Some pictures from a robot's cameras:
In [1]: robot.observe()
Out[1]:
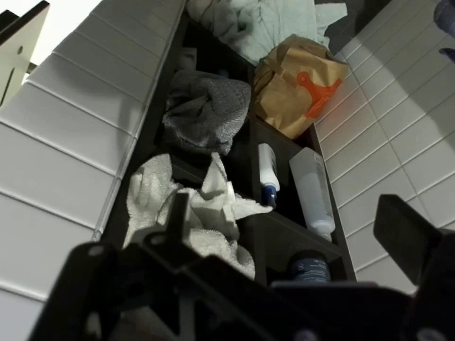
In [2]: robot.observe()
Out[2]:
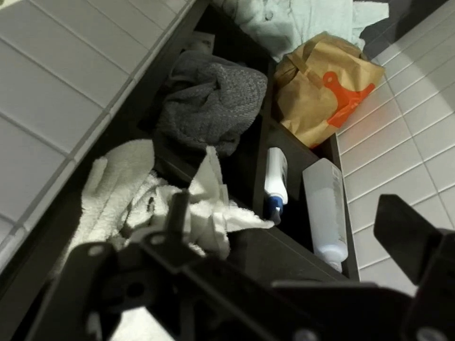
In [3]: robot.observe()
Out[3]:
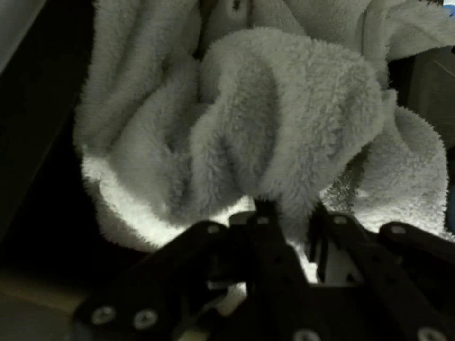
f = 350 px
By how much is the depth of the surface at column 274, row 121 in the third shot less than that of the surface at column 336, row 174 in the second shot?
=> 48.8 cm
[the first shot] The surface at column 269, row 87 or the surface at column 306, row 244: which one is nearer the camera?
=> the surface at column 306, row 244
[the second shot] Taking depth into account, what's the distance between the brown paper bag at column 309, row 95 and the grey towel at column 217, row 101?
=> about 24.1 cm
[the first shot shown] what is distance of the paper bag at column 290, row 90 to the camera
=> about 77.8 cm
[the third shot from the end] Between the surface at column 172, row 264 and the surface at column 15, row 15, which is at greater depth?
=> the surface at column 15, row 15
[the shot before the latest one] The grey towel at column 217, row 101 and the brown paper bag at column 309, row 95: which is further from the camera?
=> the brown paper bag
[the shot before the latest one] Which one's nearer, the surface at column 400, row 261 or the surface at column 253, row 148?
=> the surface at column 400, row 261
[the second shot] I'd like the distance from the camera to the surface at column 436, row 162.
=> about 54.7 cm
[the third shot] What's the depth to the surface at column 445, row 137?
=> about 32.8 cm
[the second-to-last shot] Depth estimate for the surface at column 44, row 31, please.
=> about 32.9 cm
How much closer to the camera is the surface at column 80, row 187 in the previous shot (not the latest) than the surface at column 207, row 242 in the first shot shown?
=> 9.9 cm
